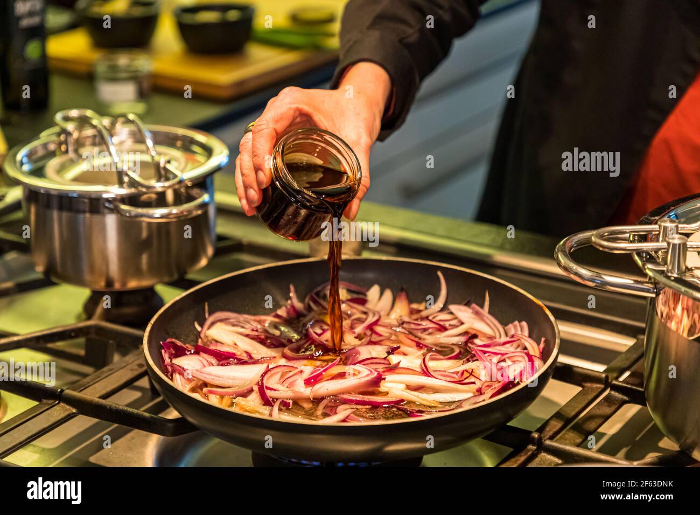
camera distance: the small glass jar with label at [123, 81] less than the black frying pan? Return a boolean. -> false
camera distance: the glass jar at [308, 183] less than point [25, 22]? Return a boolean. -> true
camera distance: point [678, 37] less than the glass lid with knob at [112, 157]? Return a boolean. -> false
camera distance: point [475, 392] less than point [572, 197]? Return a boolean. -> true
